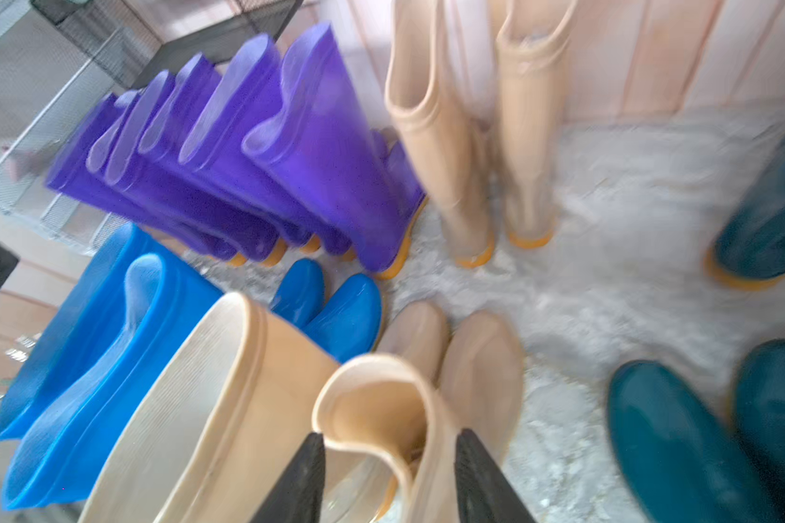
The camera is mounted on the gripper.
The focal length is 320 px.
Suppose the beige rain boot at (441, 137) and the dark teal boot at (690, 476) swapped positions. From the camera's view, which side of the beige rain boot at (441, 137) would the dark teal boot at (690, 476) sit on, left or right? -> left
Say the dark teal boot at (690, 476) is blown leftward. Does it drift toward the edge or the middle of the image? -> the middle
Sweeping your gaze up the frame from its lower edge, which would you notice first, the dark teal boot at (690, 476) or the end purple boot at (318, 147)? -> the dark teal boot
